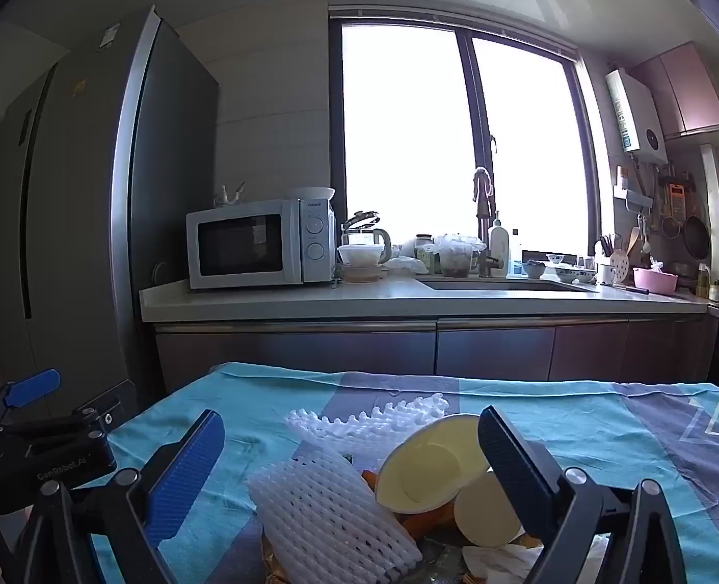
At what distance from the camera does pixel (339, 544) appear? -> Its depth is about 12.9 centimeters.
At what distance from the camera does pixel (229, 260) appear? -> Its depth is about 88.5 centimeters.
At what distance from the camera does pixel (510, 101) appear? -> Its depth is about 128.1 centimeters.
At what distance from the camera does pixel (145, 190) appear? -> Its depth is about 70.9 centimeters.
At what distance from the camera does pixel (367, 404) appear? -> Its depth is about 38.0 centimeters.
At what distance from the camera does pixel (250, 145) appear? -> Its depth is about 117.5 centimeters.
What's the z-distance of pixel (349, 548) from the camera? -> It's about 12.7 centimeters away.
